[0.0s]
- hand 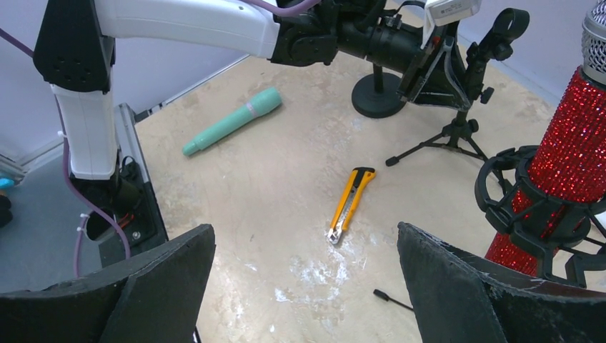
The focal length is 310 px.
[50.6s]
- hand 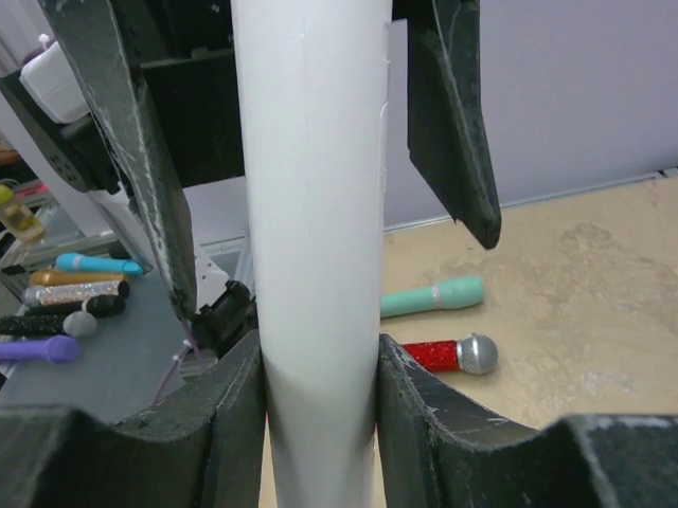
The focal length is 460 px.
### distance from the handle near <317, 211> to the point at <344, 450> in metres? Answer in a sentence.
The actual distance between the handle near <317, 211> and the point at <344, 450> is close to 0.066 m.

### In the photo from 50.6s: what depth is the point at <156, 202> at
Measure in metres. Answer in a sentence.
From where the picture was taken, the point at <156, 202> is about 0.127 m away.

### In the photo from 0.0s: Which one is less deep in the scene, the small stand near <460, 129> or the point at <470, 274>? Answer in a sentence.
Of the small stand near <460, 129> and the point at <470, 274>, the shallower in depth is the point at <470, 274>.

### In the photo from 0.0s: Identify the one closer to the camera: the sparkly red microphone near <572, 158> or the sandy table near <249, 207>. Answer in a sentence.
In the depth comparison of the sparkly red microphone near <572, 158> and the sandy table near <249, 207>, the closer one is the sparkly red microphone.

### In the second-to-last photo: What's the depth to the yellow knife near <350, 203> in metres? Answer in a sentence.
From where the picture was taken, the yellow knife near <350, 203> is about 0.518 m away.

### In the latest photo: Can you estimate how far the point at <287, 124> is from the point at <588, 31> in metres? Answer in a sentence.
The point at <588, 31> and the point at <287, 124> sit about 0.759 m from each other.

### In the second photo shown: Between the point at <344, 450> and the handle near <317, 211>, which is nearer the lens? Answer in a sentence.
Looking at the handle near <317, 211> and the point at <344, 450>, what sits nearer the lens is the handle near <317, 211>.

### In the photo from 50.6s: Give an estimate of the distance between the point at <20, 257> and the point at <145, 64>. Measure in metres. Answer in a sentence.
distance from the point at <20, 257> to the point at <145, 64> is roughly 1.314 m

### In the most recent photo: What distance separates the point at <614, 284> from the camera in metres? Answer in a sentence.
The point at <614, 284> is at a depth of 0.640 m.

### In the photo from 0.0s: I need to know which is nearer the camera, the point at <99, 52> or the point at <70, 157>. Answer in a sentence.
Measured from the camera, the closer of the point at <99, 52> and the point at <70, 157> is the point at <99, 52>.

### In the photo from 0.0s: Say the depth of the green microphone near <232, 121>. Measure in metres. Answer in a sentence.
From the lens, the green microphone near <232, 121> is about 0.641 m away.

